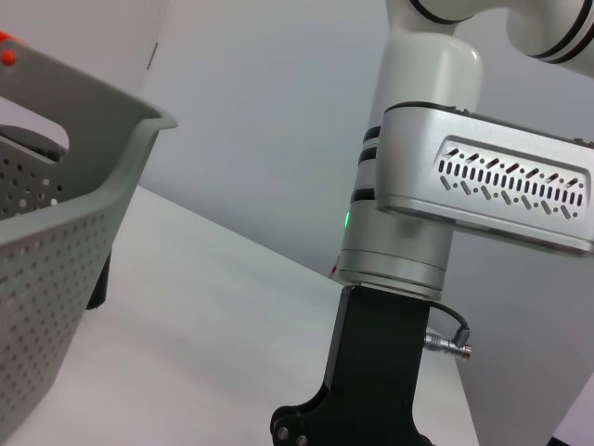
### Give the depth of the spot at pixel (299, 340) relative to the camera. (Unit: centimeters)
roughly 59.0 cm

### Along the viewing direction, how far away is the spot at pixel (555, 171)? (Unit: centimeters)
roughly 26.2 cm

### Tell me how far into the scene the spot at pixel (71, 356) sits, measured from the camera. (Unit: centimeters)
roughly 40.2 cm

